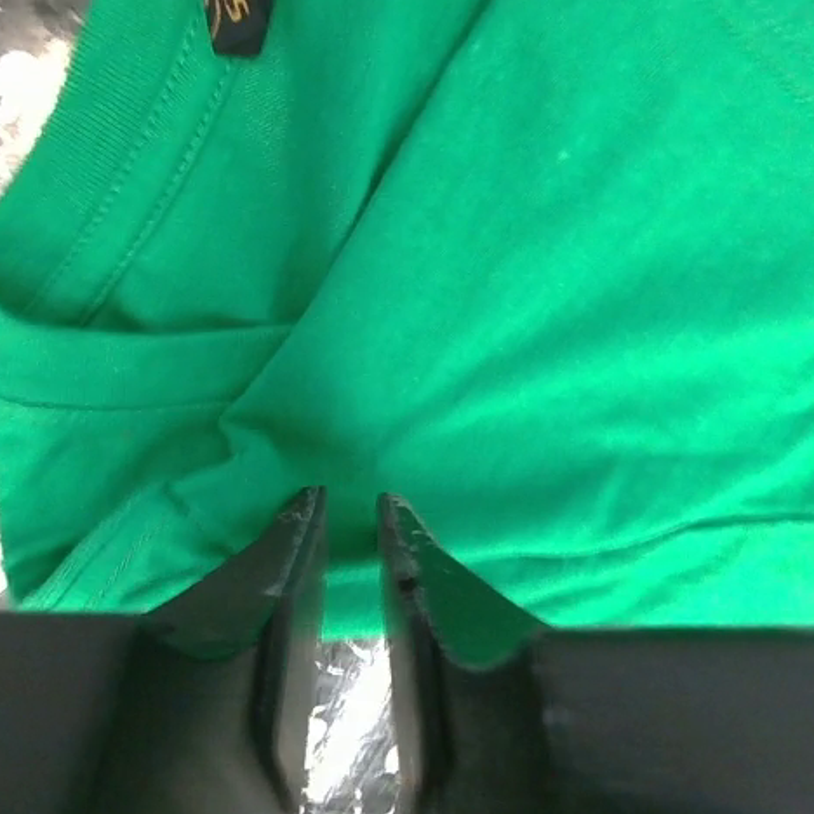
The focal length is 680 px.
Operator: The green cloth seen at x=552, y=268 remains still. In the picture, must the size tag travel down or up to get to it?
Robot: down
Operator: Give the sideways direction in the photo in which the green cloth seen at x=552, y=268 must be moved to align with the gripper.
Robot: left
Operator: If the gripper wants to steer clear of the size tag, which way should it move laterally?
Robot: right
